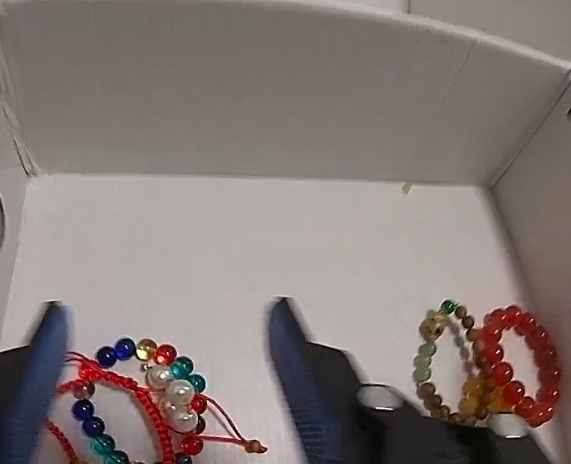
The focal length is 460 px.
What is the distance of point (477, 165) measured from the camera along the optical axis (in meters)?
0.306

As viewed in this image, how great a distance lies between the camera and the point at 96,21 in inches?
6.45

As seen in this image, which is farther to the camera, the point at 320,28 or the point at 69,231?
the point at 69,231

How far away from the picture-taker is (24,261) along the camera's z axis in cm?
21.0

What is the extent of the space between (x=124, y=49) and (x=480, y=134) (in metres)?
0.222

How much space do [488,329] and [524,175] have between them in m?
0.115

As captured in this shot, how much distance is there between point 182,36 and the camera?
0.597 ft

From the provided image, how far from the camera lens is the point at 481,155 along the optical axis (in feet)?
0.976

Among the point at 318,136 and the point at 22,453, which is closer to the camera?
the point at 22,453

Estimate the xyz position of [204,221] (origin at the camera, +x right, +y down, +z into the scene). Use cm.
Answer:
(-4.5, -0.6, 25.2)

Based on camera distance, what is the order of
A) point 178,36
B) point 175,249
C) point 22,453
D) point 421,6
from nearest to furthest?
point 22,453 → point 178,36 → point 175,249 → point 421,6

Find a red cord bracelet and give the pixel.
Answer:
(155, 415)

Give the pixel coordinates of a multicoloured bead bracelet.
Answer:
(122, 453)

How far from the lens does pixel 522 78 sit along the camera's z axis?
24.0 centimetres

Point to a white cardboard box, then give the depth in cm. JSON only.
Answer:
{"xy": [245, 101], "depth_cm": 22.3}

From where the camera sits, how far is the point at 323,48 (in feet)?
0.665

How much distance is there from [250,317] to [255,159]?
0.091m

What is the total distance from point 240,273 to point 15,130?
0.140 meters

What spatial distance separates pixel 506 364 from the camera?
0.776 feet

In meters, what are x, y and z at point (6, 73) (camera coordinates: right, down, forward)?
(-0.123, -0.073, 0.171)
